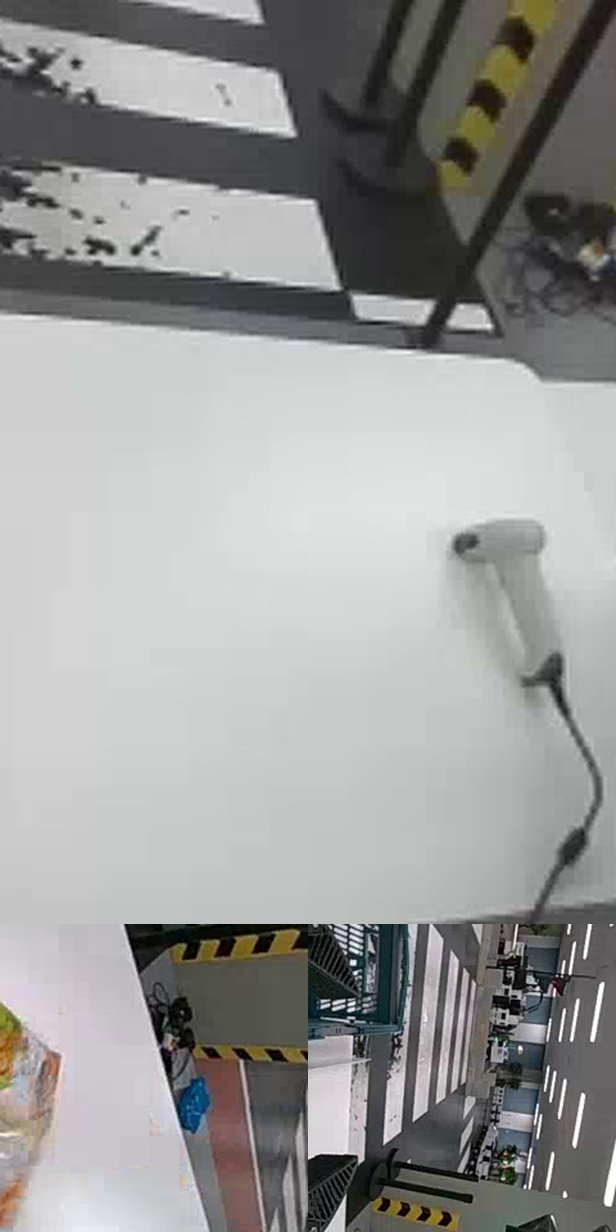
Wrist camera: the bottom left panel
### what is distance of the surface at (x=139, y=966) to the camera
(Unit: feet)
Roughly 6.5 ft.

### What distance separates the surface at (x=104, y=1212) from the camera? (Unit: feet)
Looks like 1.8 ft.

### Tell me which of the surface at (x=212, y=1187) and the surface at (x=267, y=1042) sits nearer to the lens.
It looks like the surface at (x=267, y=1042) is nearer.

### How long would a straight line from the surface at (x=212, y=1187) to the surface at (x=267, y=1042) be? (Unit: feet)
Around 4.3 ft.

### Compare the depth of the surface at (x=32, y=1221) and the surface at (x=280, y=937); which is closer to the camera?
The surface at (x=32, y=1221), I think.

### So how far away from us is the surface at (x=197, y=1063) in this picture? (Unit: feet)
Estimated at 8.9 ft.

